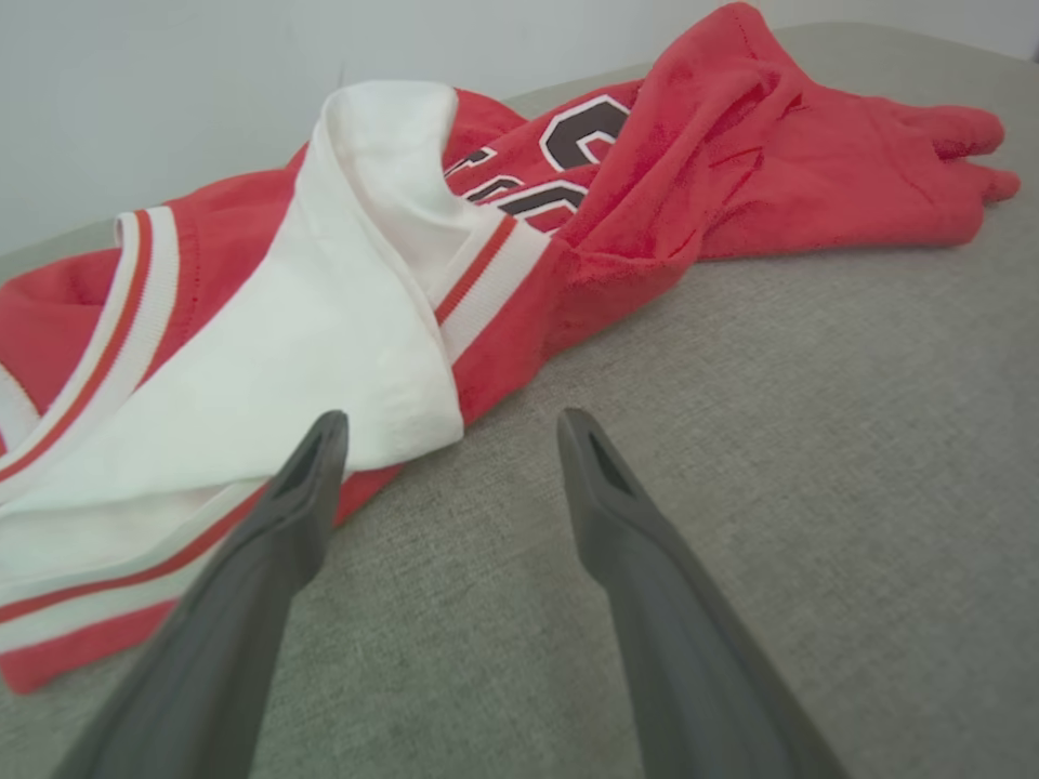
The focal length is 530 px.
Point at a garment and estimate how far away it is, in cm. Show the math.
Position in the image: (370, 279)
Edges: (345, 89), (497, 402)
Span in the image = √((497 - 345)² + (402 - 89)²) = 348 px
True span ≈ 9.3 cm
Depth = focal length · true span / span in the image = 530 · 9.3 / 348 = 14.2 cm
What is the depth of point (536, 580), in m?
0.13
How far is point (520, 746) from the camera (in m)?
0.11
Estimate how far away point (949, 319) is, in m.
0.17
